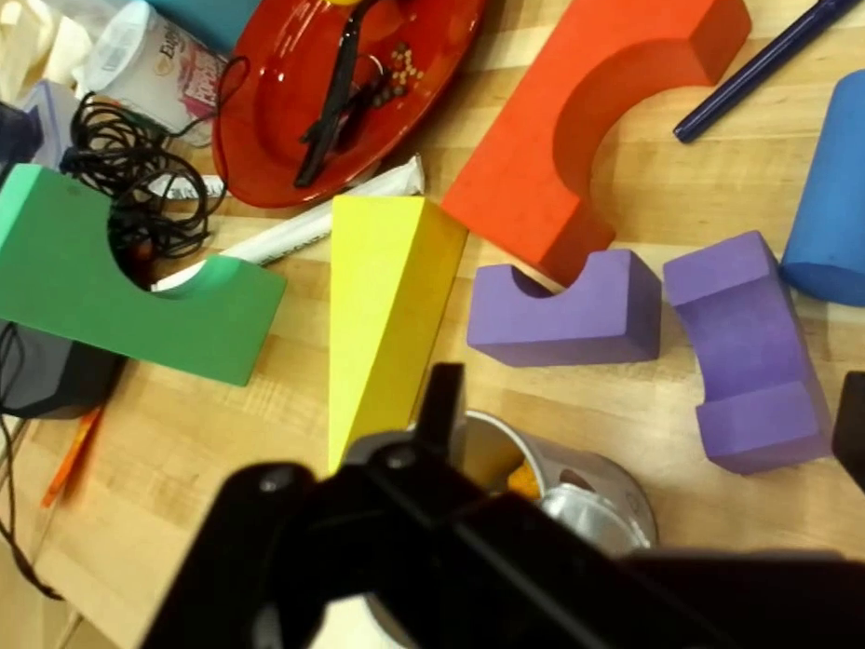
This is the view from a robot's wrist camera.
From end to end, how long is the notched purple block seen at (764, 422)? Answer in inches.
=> 3.1 inches
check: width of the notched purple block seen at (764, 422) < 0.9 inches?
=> no
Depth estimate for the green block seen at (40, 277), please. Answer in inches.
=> 13.3 inches
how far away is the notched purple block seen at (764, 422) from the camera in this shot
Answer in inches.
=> 8.6 inches
